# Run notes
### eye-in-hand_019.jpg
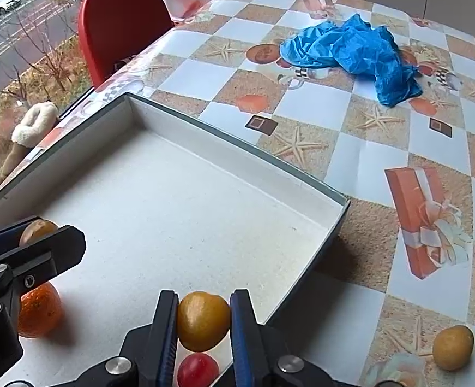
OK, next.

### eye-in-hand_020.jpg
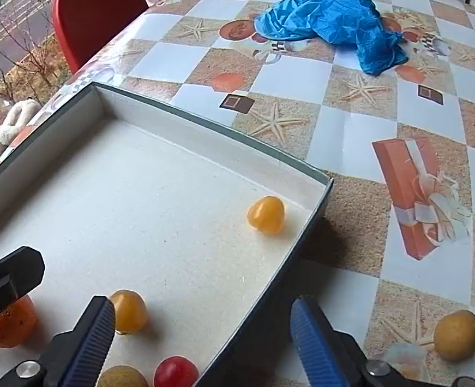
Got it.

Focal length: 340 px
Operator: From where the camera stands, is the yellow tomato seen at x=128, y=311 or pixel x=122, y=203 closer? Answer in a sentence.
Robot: It looks like the yellow tomato seen at x=128, y=311 is nearer.
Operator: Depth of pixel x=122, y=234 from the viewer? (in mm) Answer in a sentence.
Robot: It's about 200 millimeters away.
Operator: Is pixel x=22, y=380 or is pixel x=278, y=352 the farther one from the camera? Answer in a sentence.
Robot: Pixel x=278, y=352, it's more distant.
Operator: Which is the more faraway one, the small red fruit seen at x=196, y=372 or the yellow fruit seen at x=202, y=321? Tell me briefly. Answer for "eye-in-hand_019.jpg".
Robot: Farther: the small red fruit
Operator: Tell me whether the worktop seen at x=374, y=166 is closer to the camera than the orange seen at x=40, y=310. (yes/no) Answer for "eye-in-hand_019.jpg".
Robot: no
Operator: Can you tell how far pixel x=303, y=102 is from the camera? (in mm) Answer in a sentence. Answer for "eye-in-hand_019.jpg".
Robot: It's 307 millimeters away.
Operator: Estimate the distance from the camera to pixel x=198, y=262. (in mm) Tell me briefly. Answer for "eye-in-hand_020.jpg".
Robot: 186 millimeters from the camera.
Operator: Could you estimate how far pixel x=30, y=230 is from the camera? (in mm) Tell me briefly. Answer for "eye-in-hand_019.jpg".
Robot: About 132 millimeters from the camera.
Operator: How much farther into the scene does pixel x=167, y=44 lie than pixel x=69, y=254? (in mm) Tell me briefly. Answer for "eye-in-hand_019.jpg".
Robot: Roughly 259 millimeters.
